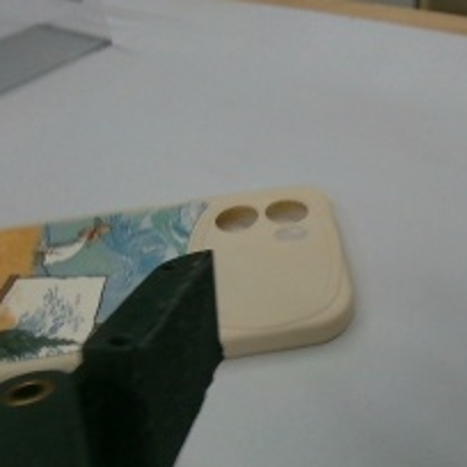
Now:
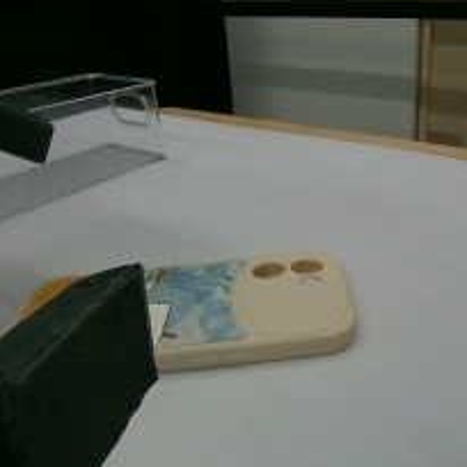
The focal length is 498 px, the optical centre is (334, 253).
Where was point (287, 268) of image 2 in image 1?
[261, 215]
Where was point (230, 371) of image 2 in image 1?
hidden
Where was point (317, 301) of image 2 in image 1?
[300, 267]
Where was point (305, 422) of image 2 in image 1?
[288, 452]
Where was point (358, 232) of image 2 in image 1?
[353, 151]
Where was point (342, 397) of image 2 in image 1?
[336, 410]
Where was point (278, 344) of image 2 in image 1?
[250, 337]
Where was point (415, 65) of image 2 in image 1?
out of view
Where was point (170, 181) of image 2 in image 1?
[117, 79]
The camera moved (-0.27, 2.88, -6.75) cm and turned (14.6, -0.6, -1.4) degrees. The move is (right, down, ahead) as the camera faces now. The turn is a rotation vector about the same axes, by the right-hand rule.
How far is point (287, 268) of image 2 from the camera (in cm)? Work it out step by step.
Match in image 1: (261, 215)
Lens distortion: small
With the camera's turn undone = (261, 215) rotated by (-14.6, 0.6, 1.4) degrees = (265, 341)
Disparity in y = 341 − 268 = 73 px
Pixels from centre = 341 − 253 = 88 px
Depth = (focal length × move down − pixels from centre × move ahead) / disparity = (498 × 2.88 − 88 × (-6.75)) / 73 = (1434.24 − (-594)) / 73 = 2028.24 / 73 = 27.8 cm
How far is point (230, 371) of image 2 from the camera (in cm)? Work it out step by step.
Match in image 1: hidden, so can't triangulate
Depth ≈ 22.4 cm
